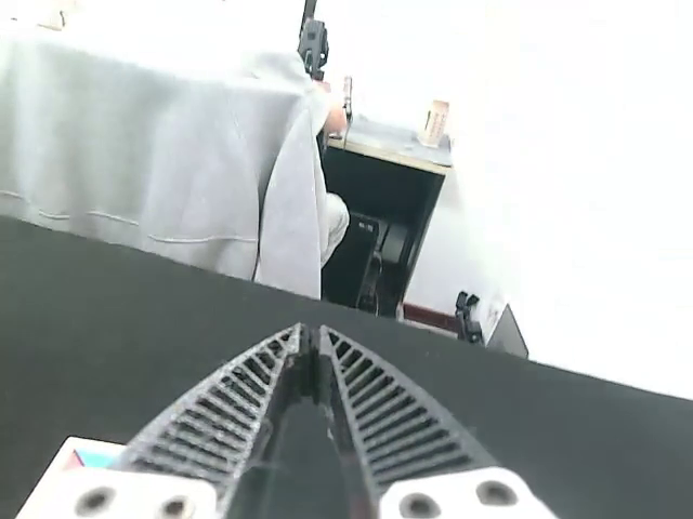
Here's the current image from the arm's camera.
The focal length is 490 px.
Estimate depth: the dark desk at (379, 216).

About 2.03 m from the camera.

Does the surface at (591, 159) or the surface at (461, 252) sit farther from the camera?

It would be the surface at (461, 252).

From where this photo was taken, how far away is the surface at (154, 403)?

The camera is 0.42 m from the surface at (154, 403).

Distance, the dark desk at (379, 216) to the surface at (356, 42)?

About 0.71 m.

Is the surface at (37, 135) located more distant from the camera compared to the surface at (356, 42)?

no

Guess how far the surface at (175, 368) is from the lens.

Its depth is about 0.46 m.

depth from camera for the surface at (505, 130)

The surface at (505, 130) sits about 1.73 m away.

how far is it the surface at (37, 135) to the surface at (505, 130)

It comes to 1.45 m.

